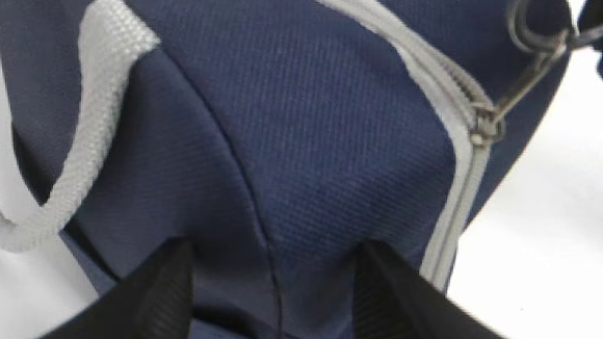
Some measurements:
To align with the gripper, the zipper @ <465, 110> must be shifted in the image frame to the left.
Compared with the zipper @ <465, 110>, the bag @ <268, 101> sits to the left in the photo.
